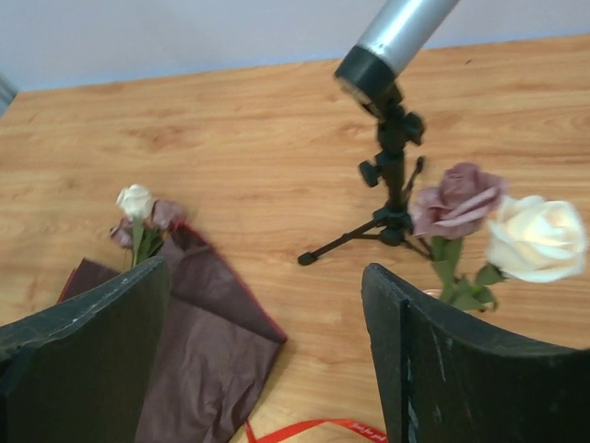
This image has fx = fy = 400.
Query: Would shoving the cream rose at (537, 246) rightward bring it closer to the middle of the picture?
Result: no
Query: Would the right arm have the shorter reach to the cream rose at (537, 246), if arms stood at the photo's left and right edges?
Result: yes
